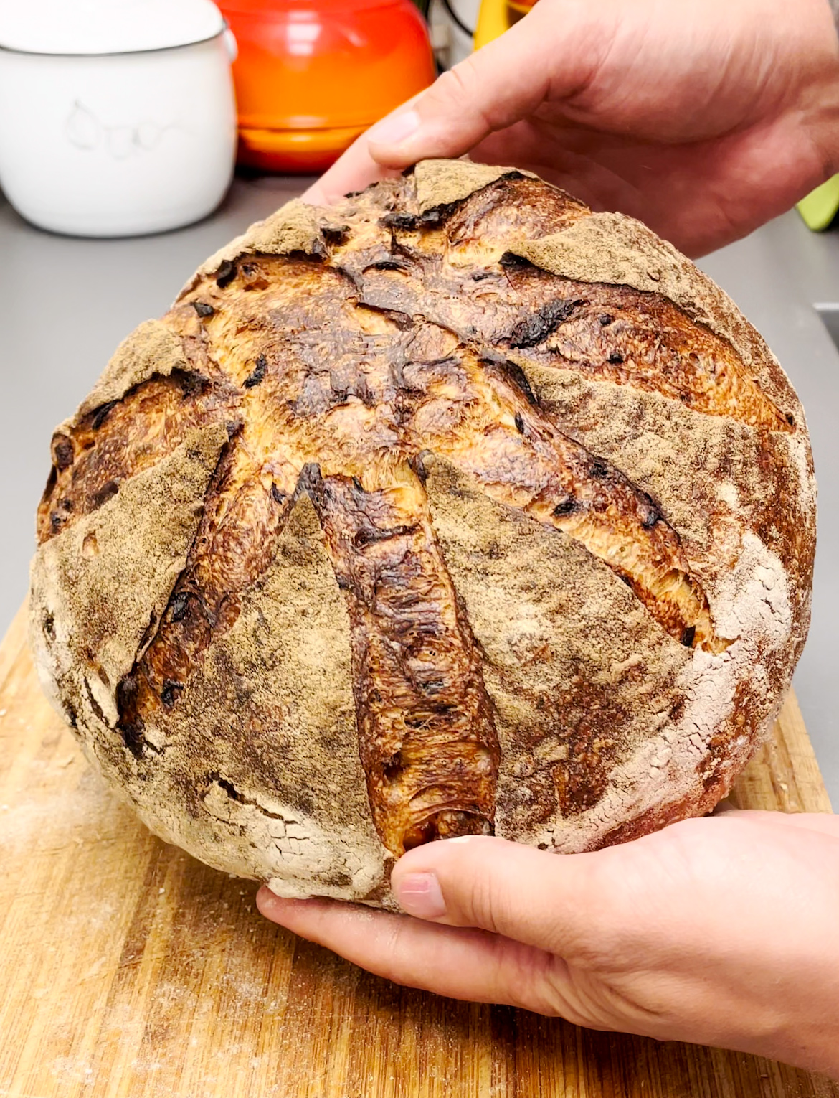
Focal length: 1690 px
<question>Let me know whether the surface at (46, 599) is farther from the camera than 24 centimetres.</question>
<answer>Yes</answer>
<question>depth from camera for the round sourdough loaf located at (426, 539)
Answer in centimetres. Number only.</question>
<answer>49.8</answer>
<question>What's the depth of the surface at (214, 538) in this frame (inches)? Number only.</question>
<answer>20.1</answer>
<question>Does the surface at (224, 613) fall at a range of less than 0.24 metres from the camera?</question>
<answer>No</answer>
